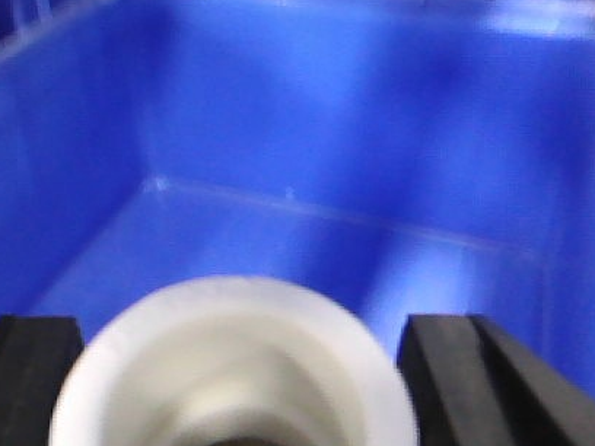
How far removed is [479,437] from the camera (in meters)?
0.09

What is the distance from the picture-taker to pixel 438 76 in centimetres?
42.3

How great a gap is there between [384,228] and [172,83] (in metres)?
0.18

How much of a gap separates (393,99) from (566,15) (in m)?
0.10

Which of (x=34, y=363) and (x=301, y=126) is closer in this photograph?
(x=34, y=363)

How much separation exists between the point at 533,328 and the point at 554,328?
0.03 meters

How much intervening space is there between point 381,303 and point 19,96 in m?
0.25

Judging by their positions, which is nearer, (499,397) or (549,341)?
(499,397)

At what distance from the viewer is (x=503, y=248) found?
0.48 metres

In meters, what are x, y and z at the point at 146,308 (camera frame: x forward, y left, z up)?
(0.112, 0.024, -0.013)

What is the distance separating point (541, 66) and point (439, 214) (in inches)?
4.62

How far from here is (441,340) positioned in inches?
4.15

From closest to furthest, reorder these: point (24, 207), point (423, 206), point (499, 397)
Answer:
point (499, 397) → point (24, 207) → point (423, 206)

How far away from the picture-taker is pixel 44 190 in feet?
1.32

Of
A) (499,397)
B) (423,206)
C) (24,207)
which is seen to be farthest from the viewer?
(423,206)

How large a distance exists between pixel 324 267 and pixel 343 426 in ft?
1.22

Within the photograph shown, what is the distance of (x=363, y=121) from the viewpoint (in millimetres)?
451

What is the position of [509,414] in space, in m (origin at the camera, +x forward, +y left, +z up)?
(0.091, -0.025, -0.023)

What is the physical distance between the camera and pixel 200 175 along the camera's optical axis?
1.761ft

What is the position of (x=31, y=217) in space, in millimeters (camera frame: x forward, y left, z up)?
(397, 151, 3)

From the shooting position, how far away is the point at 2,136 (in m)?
0.36

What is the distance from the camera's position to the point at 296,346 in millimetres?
111

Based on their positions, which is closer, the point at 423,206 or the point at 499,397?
the point at 499,397
